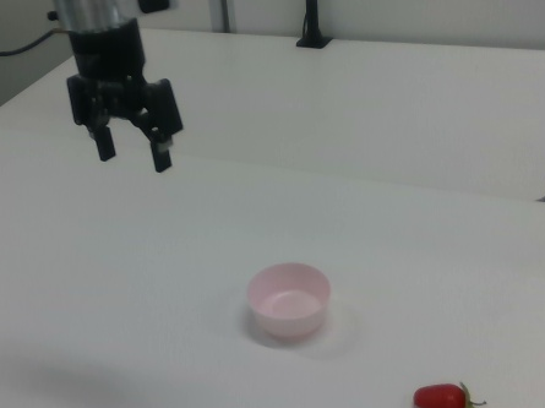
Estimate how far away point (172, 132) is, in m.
0.792
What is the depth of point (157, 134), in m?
0.802
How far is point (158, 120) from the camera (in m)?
0.783
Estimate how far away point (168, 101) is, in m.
0.785
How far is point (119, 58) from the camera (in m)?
0.772
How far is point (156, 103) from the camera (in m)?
0.774
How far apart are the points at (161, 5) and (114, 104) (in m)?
0.120
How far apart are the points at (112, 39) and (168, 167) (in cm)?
15.6
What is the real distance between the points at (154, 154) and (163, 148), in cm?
1.2
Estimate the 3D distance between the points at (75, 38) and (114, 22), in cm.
4.7
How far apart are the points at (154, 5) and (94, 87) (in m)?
0.126
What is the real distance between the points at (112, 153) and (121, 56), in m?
0.152
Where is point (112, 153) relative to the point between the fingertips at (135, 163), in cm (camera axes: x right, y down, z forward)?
-3.1, -1.3, 2.8
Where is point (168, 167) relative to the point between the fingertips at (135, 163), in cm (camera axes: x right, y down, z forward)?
4.0, 0.5, -3.0
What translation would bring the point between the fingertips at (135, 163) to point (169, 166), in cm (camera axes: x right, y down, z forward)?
4.1, 0.4, -2.8
